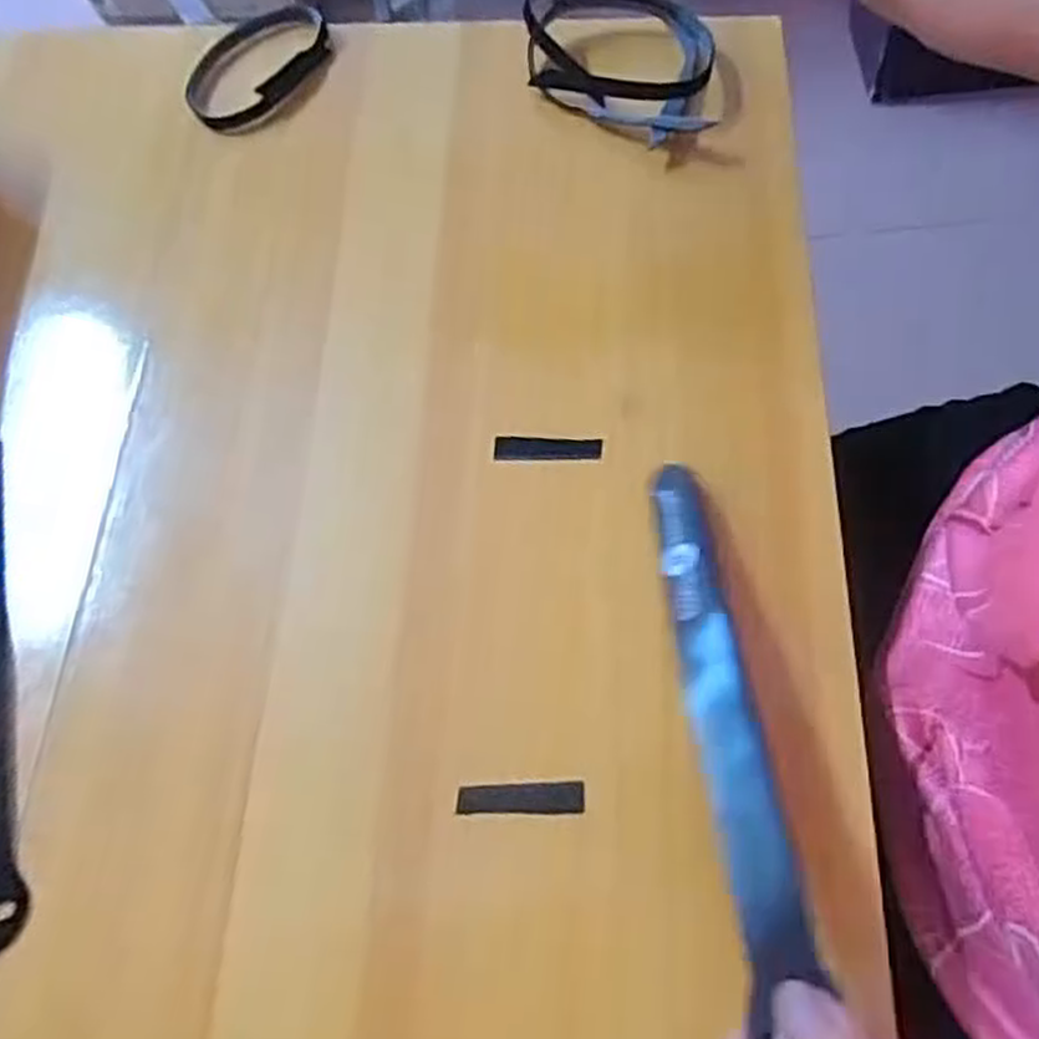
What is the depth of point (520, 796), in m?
0.327
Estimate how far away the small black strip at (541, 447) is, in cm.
39.0
